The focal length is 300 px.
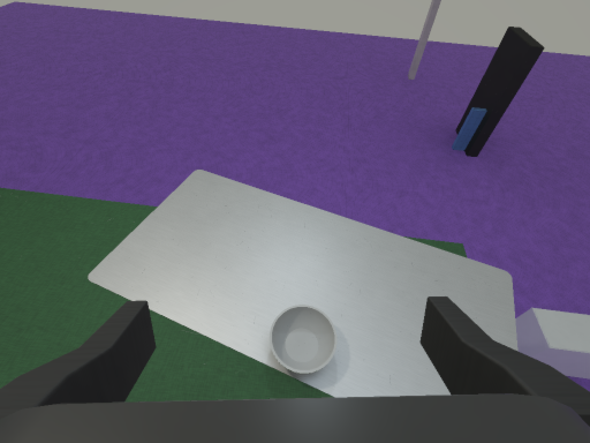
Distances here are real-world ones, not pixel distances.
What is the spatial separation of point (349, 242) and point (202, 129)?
2.153 m

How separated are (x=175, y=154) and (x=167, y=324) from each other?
6.424 feet

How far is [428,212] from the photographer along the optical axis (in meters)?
1.885

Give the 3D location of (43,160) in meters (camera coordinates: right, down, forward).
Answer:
(-1.711, -0.411, 2.031)

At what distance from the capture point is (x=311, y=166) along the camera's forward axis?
2.131 m

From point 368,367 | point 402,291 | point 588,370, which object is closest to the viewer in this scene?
point 368,367

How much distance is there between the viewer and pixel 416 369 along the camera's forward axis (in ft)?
1.315

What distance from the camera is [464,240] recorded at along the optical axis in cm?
175.1

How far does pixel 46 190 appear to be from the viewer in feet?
6.064

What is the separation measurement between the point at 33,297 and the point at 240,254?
0.306 meters

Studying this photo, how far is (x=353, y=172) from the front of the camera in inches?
83.13

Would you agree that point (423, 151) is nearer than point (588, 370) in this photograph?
No

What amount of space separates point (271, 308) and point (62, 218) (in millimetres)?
419

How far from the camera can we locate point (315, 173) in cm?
208.3

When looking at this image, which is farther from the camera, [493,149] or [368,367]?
[493,149]

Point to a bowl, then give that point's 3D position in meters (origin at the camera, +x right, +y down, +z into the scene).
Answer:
[303,339], at (0.012, 0.164, 0.416)

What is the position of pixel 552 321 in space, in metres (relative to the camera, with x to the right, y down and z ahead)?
(1.001, 0.388, 1.162)

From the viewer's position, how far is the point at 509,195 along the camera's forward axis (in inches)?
79.99
